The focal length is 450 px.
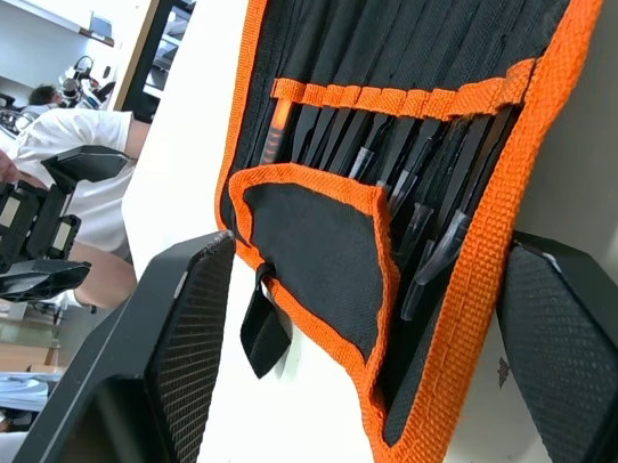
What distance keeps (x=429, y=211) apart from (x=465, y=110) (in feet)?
0.087

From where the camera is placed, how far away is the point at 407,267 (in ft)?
0.374

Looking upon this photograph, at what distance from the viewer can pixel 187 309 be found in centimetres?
7.0

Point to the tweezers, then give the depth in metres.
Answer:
(433,209), 0.110 metres

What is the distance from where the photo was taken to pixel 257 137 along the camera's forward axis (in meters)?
0.216

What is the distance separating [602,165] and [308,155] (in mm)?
108

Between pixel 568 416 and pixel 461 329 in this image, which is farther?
pixel 461 329

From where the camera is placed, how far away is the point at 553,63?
8.4 cm

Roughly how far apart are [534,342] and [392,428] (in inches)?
1.53

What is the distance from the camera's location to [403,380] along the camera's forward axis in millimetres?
104

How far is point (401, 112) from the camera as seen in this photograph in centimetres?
13.2

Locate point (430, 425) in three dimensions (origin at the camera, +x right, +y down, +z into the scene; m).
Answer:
(0.025, 0.039, 0.091)

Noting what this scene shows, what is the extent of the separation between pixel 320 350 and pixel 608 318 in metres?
0.120

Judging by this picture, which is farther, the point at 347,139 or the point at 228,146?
the point at 228,146

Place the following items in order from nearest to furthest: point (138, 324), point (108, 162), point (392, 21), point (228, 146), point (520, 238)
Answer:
point (138, 324) < point (520, 238) < point (392, 21) < point (228, 146) < point (108, 162)

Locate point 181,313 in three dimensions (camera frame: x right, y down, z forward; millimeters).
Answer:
(-19, 12, 68)

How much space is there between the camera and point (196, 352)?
75 mm

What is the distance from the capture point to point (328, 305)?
0.151 metres
